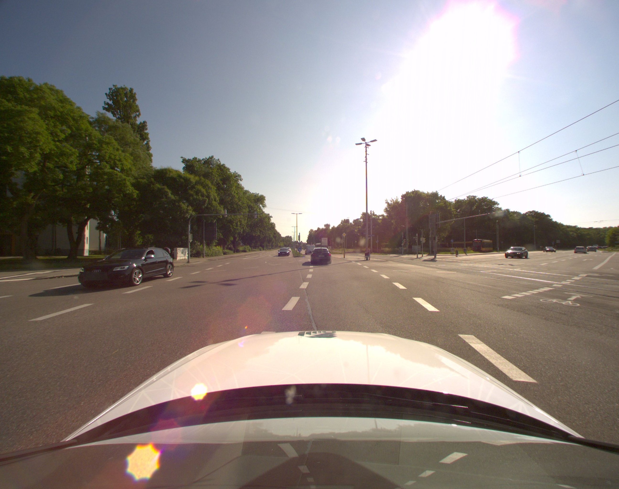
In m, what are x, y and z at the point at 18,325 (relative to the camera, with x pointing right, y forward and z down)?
(-6.20, 4.86, 1.71)

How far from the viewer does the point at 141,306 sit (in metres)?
6.34

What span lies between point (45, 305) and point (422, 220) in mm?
70559

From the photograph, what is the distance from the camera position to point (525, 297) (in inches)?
289

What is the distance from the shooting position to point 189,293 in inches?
319

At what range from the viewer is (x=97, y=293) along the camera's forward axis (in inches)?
332

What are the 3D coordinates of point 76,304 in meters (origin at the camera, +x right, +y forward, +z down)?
(-7.01, 6.83, 1.78)

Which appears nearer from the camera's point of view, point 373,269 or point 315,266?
point 373,269

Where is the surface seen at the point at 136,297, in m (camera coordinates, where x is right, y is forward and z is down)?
(-5.67, 7.42, 1.73)

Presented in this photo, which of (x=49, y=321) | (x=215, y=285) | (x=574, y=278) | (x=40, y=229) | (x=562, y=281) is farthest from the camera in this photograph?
(x=40, y=229)

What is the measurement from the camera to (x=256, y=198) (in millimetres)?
65814

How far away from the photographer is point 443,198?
74.5m

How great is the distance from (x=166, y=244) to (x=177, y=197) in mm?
6800

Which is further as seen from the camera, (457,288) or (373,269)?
(373,269)

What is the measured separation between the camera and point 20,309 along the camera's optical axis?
6.26 m

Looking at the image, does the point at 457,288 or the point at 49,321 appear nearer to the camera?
the point at 49,321

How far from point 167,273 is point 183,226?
16.4 metres

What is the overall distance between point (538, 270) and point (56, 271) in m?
35.8

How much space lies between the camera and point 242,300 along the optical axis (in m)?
6.83

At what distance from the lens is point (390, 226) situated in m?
71.7

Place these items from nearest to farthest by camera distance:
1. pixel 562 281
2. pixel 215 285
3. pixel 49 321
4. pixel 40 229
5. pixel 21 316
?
1. pixel 49 321
2. pixel 21 316
3. pixel 215 285
4. pixel 562 281
5. pixel 40 229

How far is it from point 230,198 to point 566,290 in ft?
124

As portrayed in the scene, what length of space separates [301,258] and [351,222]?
27451 mm
